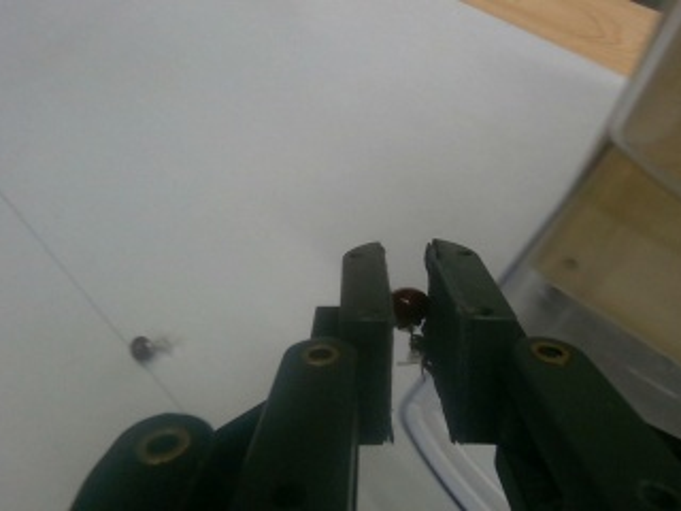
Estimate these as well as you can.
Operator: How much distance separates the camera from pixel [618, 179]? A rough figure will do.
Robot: 0.21 m
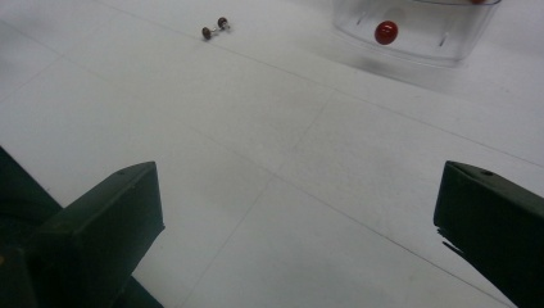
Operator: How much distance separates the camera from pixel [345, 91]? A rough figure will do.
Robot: 0.23 m
